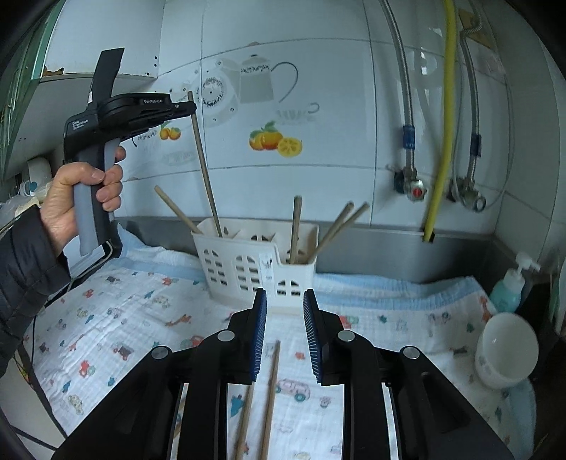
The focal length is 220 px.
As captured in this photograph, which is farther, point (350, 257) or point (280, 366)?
point (350, 257)

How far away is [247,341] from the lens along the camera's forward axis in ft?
0.253

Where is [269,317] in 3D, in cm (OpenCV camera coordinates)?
(-2.1, 12.8, 35.0)

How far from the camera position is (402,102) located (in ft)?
0.926

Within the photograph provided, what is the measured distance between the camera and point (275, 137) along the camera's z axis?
0.367m

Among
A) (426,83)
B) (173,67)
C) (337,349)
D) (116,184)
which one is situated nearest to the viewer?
(337,349)

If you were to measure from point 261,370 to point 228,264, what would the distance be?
0.166 metres

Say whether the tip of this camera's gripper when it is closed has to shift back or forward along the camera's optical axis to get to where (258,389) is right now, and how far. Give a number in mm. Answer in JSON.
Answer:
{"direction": "forward", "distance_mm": 103}

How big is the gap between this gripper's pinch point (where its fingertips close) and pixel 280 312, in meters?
0.236

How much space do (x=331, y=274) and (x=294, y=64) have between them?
41.3cm

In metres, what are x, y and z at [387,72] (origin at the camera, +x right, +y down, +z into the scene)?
(0.184, -0.294, 0.262)

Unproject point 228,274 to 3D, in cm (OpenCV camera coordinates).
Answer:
(-8.5, 5.3, 33.9)

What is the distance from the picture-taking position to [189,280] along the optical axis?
1.473ft

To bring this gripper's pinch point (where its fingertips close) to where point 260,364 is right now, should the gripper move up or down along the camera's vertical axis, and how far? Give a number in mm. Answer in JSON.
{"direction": "down", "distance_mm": 136}

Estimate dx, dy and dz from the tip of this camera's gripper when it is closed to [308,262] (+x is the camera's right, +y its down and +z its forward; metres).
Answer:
(0.035, -0.007, 0.169)

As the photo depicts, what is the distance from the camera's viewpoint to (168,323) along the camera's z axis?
33.2 cm

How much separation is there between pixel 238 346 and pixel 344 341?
39 millimetres

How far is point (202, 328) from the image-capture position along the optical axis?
0.327m

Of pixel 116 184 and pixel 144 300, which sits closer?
pixel 116 184

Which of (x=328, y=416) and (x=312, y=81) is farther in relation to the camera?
(x=312, y=81)

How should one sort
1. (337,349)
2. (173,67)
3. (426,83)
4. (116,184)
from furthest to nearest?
(173,67) → (426,83) → (116,184) → (337,349)

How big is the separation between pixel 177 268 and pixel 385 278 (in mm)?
470

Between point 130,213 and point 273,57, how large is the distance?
56.3 cm

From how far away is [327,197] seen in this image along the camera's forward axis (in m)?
0.399

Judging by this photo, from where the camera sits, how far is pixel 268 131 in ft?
1.195

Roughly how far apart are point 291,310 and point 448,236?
33.7 centimetres

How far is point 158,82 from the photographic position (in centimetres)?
34.3
